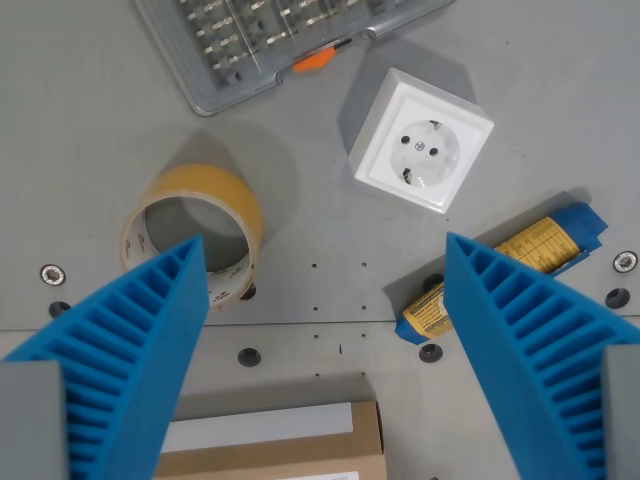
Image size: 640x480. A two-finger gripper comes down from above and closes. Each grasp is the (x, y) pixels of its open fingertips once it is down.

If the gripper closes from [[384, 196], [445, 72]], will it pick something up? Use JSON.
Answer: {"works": true}

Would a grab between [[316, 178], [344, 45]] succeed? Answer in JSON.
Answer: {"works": false, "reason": "misses"}

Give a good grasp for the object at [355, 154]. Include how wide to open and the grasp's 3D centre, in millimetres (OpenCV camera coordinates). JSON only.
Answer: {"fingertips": [[353, 112], [475, 164]], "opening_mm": 85, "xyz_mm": [57, -67, 374]}

